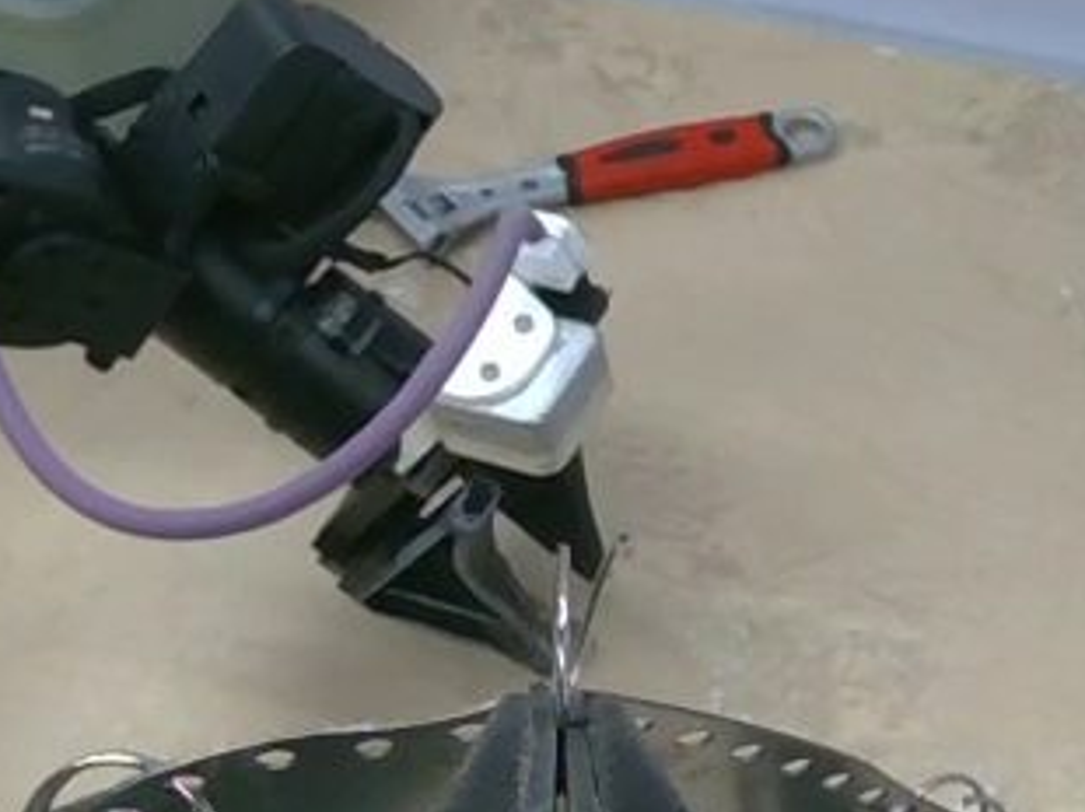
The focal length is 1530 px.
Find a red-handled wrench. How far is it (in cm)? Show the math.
Location: (726, 148)
Edges: (391, 219), (838, 132)
Span in pixels = √((838 − 391)² + (219 − 132)²) = 455 px
Actual span ≈ 22.0 cm
Distance = focal length × actual span ÷ span in pixels = 1530 × 22.0 ÷ 455 = 74.0 cm
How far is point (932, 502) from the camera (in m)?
0.609
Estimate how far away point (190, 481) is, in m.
0.637
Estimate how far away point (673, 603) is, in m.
0.586
